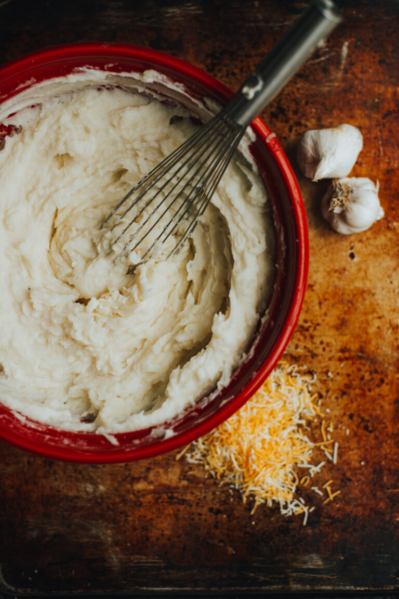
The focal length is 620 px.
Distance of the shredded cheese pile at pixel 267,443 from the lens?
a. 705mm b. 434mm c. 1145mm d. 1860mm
b

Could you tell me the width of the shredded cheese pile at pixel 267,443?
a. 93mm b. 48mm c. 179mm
a

